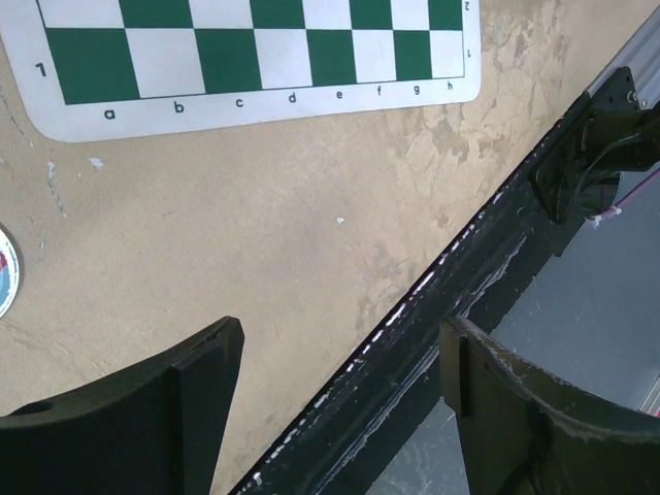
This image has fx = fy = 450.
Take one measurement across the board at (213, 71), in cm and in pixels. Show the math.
Physical span ≈ 33.2 cm
Opposite edges: (12, 71), (480, 71)
Span in pixels = 480 − 12 = 468 px
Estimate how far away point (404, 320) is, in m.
0.398
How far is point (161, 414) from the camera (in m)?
0.088
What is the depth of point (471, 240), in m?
0.427
